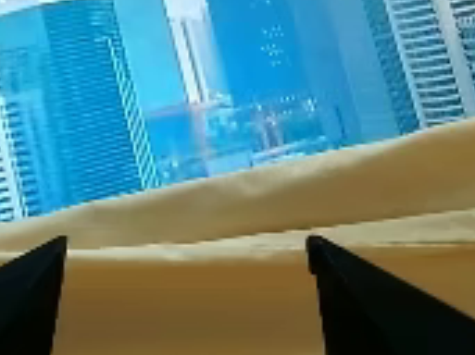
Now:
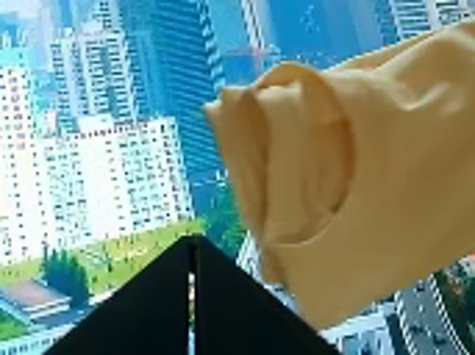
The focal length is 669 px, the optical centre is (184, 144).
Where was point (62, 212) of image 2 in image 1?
out of view
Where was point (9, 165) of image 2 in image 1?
out of view
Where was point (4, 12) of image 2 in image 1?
out of view
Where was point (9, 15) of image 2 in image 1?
out of view
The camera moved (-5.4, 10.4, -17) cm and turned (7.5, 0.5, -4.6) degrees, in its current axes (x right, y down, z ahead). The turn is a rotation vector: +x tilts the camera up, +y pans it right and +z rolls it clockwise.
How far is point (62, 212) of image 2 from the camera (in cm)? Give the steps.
Match in image 1: out of view, so can't triangulate
Depth: about 49.6 cm
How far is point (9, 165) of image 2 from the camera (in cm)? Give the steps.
Match in image 1: out of view, so can't triangulate
Depth: about 50.1 cm
